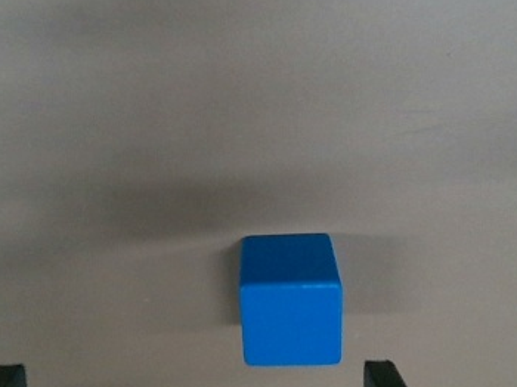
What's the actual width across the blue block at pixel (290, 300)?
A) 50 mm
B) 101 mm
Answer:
A) 50 mm
